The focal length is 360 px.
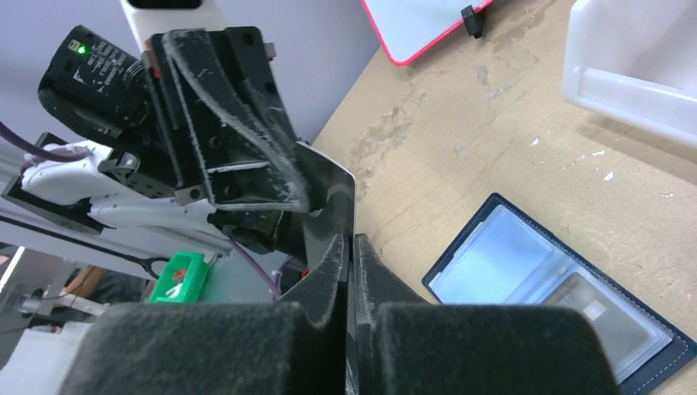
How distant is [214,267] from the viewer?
33.50 inches

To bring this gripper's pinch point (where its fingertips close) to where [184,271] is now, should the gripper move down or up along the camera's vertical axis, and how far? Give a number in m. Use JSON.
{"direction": "down", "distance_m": 0.152}

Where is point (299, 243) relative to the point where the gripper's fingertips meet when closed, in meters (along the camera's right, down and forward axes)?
(-0.072, 0.038, 0.324)

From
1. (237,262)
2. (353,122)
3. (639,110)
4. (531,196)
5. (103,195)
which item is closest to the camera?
(639,110)

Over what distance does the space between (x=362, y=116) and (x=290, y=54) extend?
189 millimetres

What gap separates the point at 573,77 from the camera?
0.255 m

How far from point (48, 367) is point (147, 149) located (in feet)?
6.239

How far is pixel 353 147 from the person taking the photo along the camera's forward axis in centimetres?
56.2

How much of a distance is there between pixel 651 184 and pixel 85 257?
1.139 meters

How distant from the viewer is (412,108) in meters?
0.478

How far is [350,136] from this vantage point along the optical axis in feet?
1.916

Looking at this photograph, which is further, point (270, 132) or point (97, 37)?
point (97, 37)

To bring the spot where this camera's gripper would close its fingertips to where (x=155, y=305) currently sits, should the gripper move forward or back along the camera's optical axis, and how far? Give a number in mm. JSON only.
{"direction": "back", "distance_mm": 115}

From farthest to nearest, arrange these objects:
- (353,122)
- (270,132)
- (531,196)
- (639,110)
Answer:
(353,122) → (531,196) → (639,110) → (270,132)

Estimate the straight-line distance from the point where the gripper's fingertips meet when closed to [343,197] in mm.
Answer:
24

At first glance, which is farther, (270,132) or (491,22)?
(491,22)

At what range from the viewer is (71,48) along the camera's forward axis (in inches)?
8.81

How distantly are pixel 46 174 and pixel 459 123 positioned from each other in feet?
1.514

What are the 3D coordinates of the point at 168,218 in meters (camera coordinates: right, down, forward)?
(-0.236, 0.019, 0.448)

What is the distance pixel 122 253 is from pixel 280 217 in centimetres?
73.1

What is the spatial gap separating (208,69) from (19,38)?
54.1 centimetres

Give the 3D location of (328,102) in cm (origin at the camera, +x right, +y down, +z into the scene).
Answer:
(-5.3, -20.0, 70.6)

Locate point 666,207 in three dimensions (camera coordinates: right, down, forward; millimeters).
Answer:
(193, 3, 219)

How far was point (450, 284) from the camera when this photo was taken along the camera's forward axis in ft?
0.983

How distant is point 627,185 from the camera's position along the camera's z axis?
240 millimetres

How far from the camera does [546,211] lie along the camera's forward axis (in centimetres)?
27.8

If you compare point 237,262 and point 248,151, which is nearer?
point 248,151
